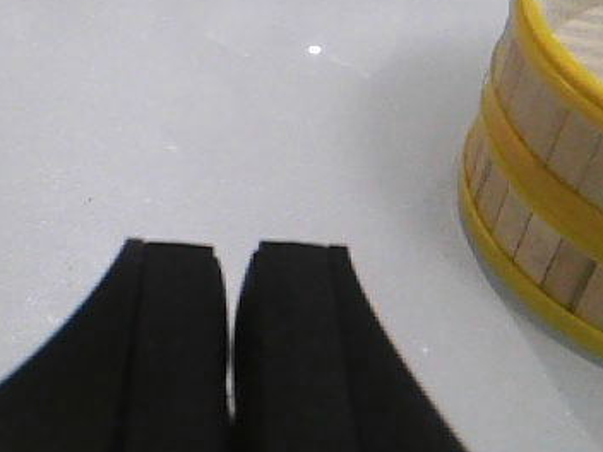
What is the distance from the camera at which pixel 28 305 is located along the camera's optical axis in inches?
15.74

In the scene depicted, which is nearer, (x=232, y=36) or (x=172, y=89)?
(x=172, y=89)

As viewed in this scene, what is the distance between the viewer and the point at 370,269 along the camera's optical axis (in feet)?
1.438

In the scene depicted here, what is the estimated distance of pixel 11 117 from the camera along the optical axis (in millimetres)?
483

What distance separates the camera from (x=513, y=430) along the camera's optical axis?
38.7 cm

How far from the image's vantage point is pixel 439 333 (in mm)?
416

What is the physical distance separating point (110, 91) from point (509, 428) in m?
0.293

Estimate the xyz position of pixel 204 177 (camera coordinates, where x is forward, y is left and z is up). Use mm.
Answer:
(469, 54, 27)

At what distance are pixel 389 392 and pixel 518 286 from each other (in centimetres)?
35.0

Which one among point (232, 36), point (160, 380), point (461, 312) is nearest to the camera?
point (160, 380)

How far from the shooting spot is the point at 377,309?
16.61 inches

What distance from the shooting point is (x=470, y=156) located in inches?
18.08

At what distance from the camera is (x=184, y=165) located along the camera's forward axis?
473mm

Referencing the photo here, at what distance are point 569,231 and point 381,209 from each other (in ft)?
0.361

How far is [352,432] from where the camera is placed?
8.4 cm

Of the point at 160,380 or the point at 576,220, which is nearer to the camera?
the point at 160,380

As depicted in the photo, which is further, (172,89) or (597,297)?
(172,89)

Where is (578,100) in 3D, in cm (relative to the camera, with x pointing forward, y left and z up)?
(35.1, -11.3, 5.2)

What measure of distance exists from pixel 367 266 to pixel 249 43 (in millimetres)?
198

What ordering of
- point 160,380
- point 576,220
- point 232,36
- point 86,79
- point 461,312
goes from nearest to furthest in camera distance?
1. point 160,380
2. point 576,220
3. point 461,312
4. point 86,79
5. point 232,36

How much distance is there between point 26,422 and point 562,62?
318 millimetres

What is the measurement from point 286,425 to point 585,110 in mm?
298

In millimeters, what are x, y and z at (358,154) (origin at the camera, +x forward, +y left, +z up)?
(495, -34, 42)
